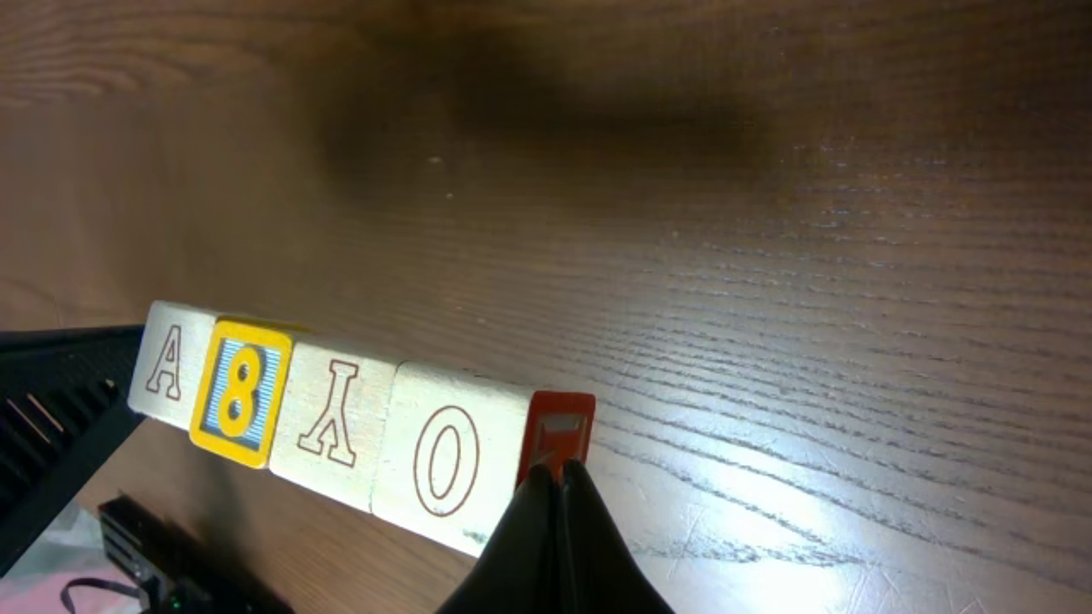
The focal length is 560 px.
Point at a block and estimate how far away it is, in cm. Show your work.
Location: (328, 440)
Opposite edges: (319, 491), (347, 347)
Size in the image = sqrt((347 - 319)^2 + (491 - 347)^2) = 147 px
True size ≈ 3.1 cm
Distance = focal length * true size / size in the image = 560 * 3.1 / 147 = 11.8 cm
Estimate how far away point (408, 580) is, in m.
0.319
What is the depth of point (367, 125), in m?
0.271
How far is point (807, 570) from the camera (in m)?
0.190
